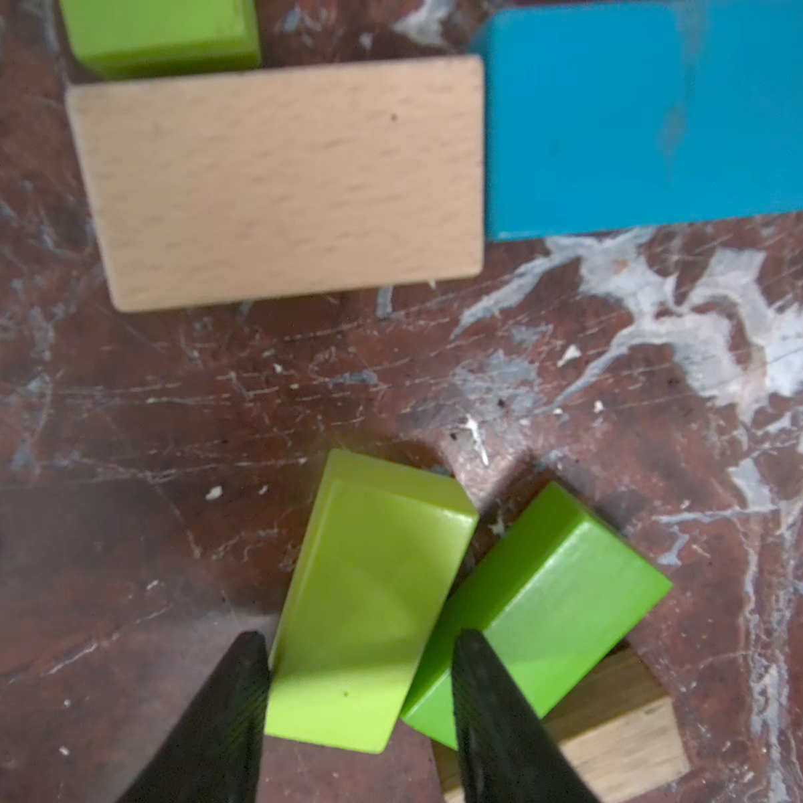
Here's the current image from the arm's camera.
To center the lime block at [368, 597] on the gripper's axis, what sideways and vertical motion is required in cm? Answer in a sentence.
To point right at the lime block at [368, 597], I need to shift 0.2 cm right and 1.5 cm up.

